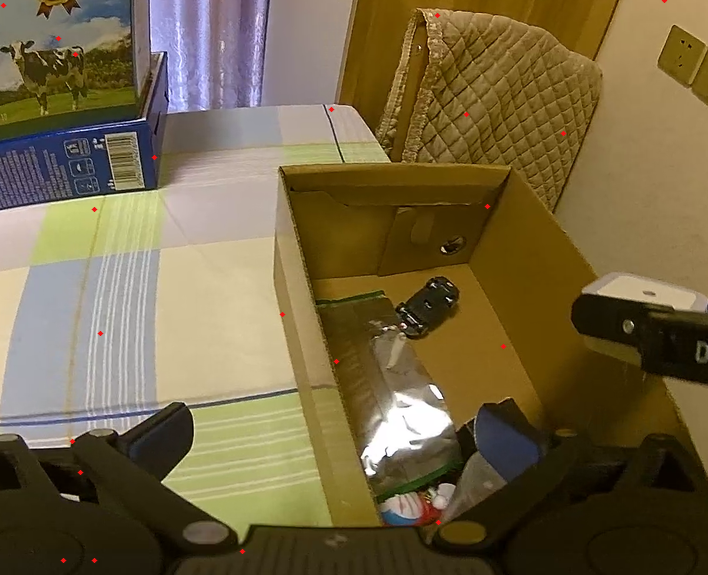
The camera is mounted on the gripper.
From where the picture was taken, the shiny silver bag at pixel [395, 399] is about 11 inches away.
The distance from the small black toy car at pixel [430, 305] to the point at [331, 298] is 4 inches.
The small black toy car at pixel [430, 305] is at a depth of 16 inches.
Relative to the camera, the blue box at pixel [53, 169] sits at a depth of 16 inches.
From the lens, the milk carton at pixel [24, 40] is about 11 inches away.
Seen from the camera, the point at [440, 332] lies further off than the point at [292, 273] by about 5 inches.
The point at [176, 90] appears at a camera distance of 51 inches.
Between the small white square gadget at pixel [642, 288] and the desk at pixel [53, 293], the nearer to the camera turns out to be the small white square gadget.
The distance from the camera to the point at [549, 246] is 14 inches.
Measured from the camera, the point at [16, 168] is 15 inches away.
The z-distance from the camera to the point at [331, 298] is 16 inches.
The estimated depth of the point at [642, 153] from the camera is 26 inches.
